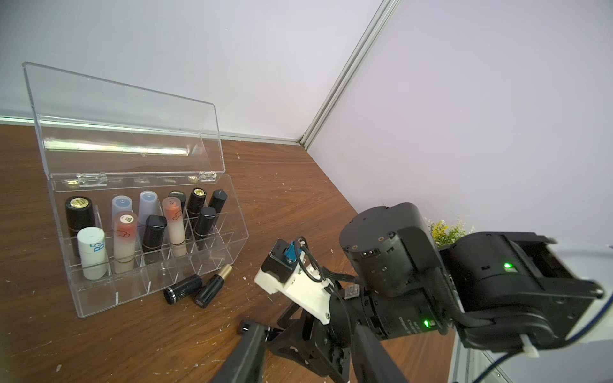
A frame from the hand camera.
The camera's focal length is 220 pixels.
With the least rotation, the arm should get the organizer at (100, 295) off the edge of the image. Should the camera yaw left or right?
right

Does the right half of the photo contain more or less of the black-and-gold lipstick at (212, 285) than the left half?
less

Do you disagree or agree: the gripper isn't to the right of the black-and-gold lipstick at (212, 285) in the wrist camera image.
disagree

